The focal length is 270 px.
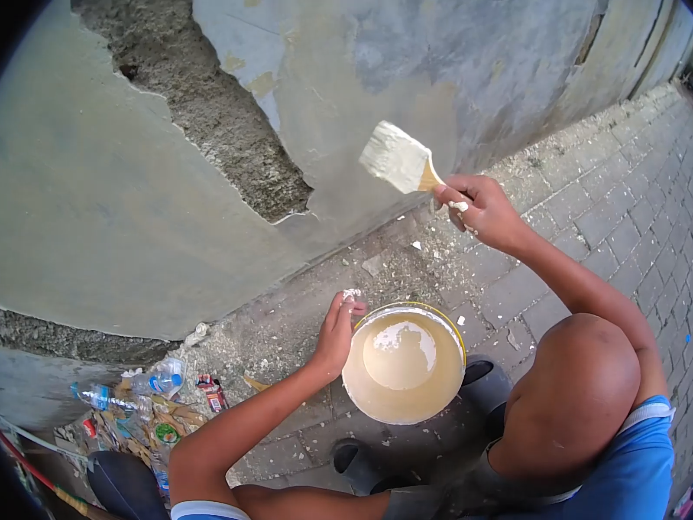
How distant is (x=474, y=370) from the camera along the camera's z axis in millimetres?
502

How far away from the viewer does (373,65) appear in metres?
0.243

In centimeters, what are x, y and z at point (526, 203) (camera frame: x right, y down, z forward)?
(47.7, -15.3, 58.4)

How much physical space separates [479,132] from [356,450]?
0.743m

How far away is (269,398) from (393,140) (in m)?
0.367

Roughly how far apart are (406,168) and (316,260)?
0.369 m

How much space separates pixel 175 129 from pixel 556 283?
1.468 ft

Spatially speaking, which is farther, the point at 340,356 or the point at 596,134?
the point at 596,134

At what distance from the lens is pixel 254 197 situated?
1.159 feet

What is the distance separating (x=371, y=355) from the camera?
56.2cm

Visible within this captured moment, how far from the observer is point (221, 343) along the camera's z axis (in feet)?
2.080

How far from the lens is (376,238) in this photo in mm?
646

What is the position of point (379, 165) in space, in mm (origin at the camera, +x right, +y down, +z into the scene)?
(40, -121, 323)

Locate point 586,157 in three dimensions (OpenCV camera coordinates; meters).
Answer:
(0.784, -0.347, 0.562)

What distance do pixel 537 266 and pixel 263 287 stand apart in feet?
1.839

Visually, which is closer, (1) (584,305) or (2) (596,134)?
(1) (584,305)

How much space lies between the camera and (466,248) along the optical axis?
0.600 metres

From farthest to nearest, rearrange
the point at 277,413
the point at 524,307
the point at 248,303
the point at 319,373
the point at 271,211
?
1. the point at 248,303
2. the point at 524,307
3. the point at 271,211
4. the point at 319,373
5. the point at 277,413

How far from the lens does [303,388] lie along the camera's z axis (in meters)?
0.340

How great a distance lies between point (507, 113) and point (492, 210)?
0.345 meters

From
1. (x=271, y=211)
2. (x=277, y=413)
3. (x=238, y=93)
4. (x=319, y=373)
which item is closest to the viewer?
(x=238, y=93)

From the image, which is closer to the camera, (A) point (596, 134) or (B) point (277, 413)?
(B) point (277, 413)

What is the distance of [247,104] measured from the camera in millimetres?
227
